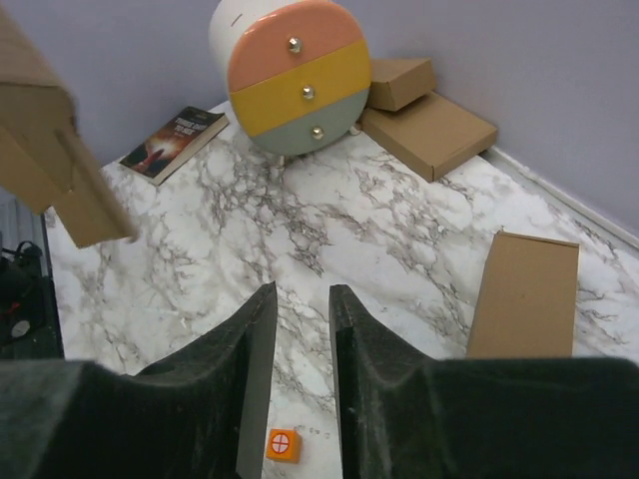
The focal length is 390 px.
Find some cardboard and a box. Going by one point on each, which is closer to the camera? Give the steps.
Cardboard: at (400, 80), depth ≈ 63.7 cm
Box: at (524, 311), depth ≈ 41.9 cm
Compare the depths: 41.9 < 63.7
Answer: box
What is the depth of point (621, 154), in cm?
46.7
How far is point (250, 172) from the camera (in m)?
0.733
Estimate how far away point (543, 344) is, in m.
0.395
